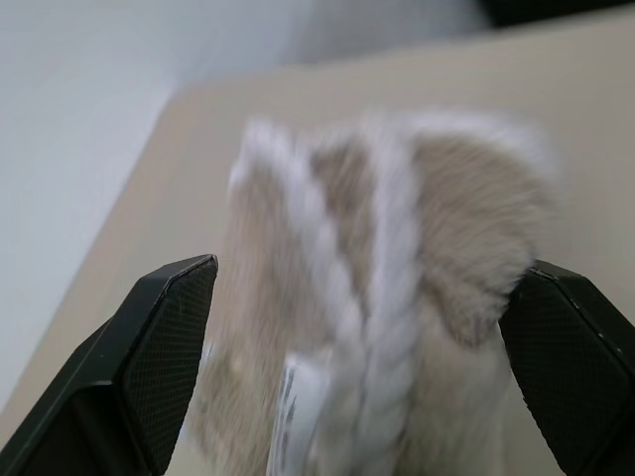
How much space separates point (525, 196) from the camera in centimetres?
8.2

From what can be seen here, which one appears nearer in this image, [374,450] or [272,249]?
[374,450]

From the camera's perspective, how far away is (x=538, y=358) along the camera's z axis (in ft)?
0.255

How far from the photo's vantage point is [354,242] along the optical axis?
0.292 ft

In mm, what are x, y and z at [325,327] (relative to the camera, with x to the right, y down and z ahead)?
(3, 21, 90)

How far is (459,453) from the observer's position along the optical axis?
0.272ft

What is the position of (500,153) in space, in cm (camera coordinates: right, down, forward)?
(4.1, -1.8, 8.7)

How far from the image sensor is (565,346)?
0.229 feet

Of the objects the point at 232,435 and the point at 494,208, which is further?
the point at 232,435

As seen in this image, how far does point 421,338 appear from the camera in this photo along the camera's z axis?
3.26 inches

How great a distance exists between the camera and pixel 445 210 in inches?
3.35

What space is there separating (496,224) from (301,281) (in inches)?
1.85

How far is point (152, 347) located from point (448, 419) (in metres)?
0.060

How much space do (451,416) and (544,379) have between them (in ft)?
0.064

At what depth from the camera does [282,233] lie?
10.6 cm

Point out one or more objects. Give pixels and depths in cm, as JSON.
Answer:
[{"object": "towel", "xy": [398, 297], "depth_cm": 7.9}]

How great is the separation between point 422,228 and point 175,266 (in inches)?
2.19
